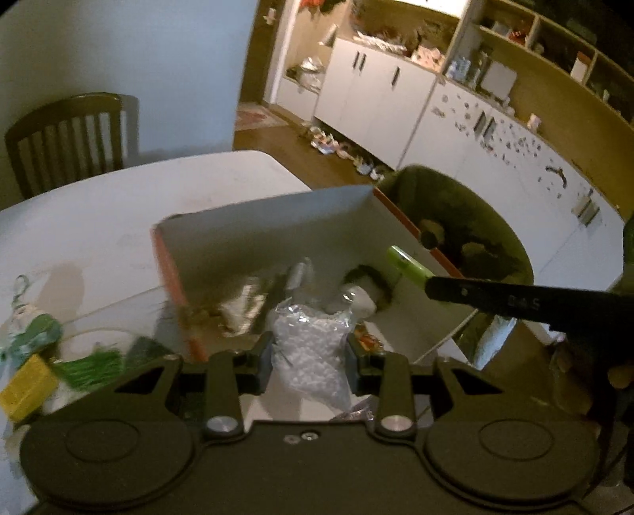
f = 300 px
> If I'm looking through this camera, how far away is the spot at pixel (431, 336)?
34.8 centimetres.
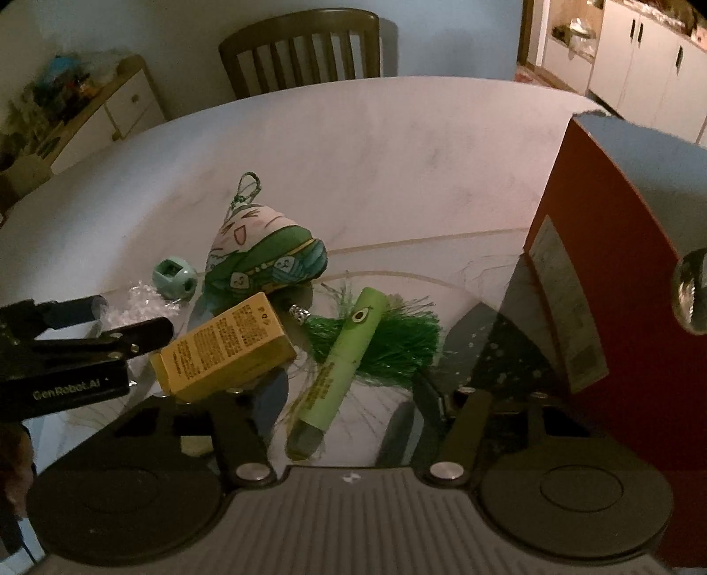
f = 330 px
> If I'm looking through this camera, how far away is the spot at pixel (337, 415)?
16.8 centimetres.
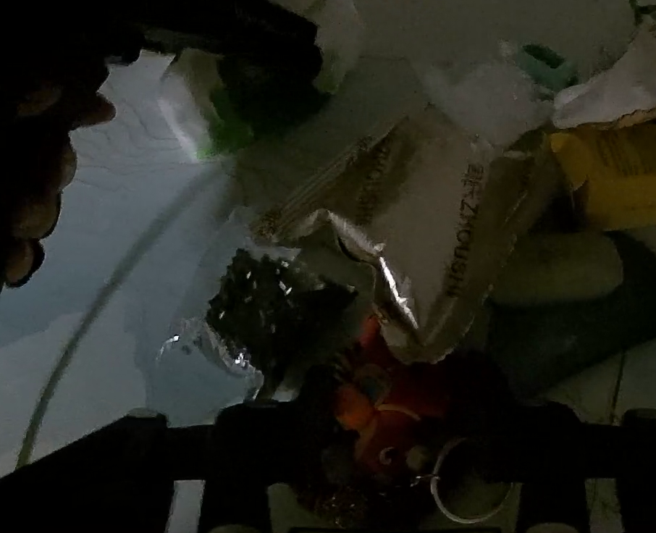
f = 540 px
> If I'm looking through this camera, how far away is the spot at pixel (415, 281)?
17.0 centimetres.
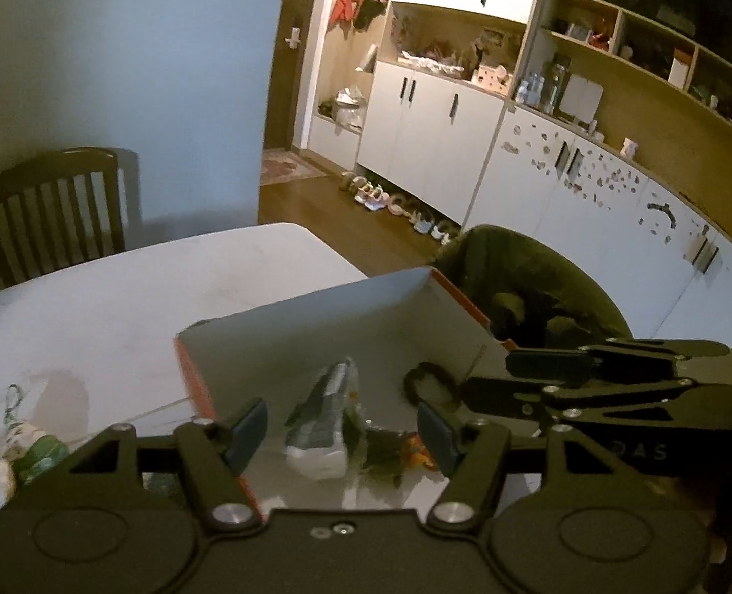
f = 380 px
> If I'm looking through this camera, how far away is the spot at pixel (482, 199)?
193.0 centimetres.
